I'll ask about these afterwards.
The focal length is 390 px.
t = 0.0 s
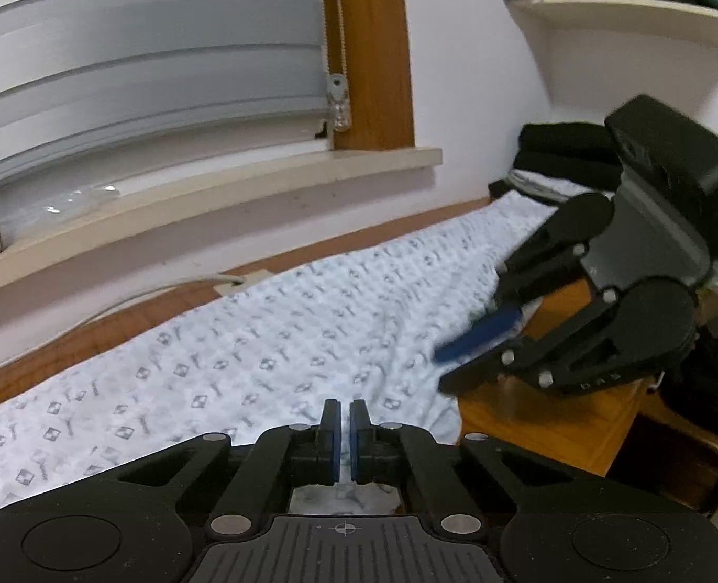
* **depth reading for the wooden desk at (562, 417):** 201mm
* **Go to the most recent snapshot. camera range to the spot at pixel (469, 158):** 695mm
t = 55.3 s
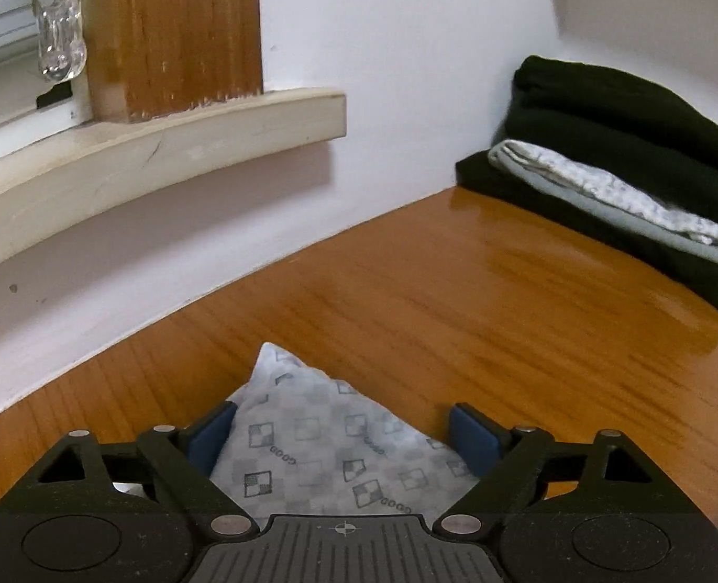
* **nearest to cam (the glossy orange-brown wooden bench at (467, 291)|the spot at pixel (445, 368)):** The spot at pixel (445, 368)
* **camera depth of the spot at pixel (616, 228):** 306mm
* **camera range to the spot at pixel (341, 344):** 190mm
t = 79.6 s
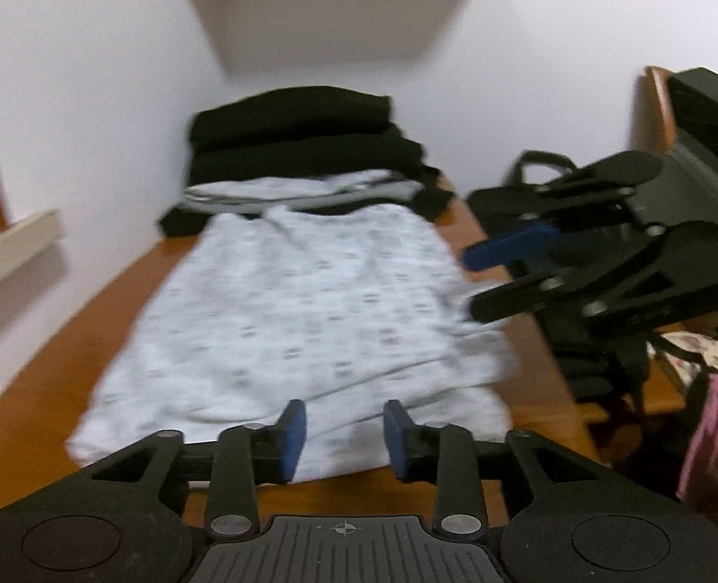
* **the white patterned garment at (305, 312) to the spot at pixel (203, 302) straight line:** 79mm
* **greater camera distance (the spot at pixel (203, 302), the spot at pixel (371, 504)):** The spot at pixel (203, 302)
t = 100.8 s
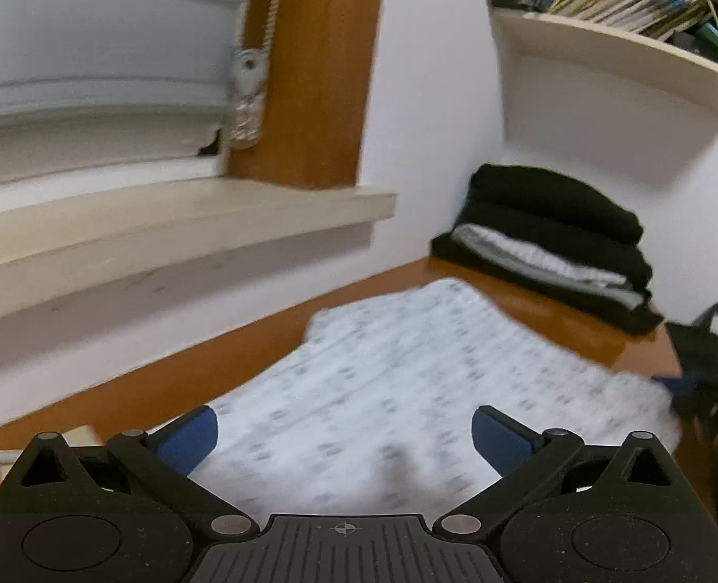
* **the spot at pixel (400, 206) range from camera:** 474mm
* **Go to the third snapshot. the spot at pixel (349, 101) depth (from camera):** 485mm
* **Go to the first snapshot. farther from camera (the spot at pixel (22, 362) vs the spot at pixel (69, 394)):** The spot at pixel (22, 362)
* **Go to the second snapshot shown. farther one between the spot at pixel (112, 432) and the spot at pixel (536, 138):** The spot at pixel (536, 138)
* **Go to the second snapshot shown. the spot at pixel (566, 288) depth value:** 242mm
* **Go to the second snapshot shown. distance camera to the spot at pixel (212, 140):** 152mm
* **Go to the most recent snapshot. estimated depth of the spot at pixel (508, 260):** 549mm
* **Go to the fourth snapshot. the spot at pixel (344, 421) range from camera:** 208mm
